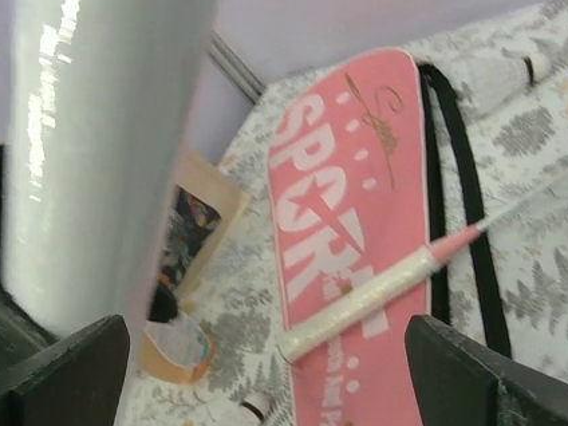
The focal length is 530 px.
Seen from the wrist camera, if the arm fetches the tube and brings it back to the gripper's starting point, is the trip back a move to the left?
No.
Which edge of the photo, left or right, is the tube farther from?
Right.
